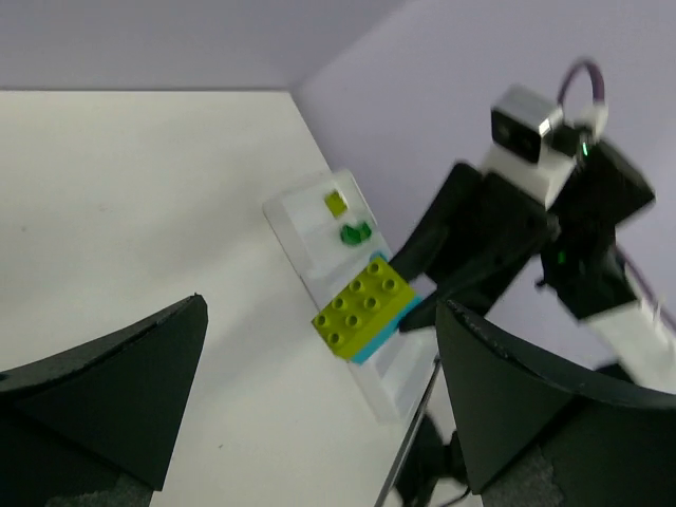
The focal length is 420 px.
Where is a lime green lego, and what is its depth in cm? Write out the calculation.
Pixel: (374, 298)
Edge pixels: (327, 345), (397, 274)
Apparent span = √((397 - 327)² + (345 - 274)²) = 100 px
Real span ≈ 6.2 cm
Depth = focal length × real span / apparent span = 420 × 6.2 / 100 = 26.0 cm
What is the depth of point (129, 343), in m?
0.10
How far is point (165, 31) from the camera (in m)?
0.47
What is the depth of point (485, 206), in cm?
30.2
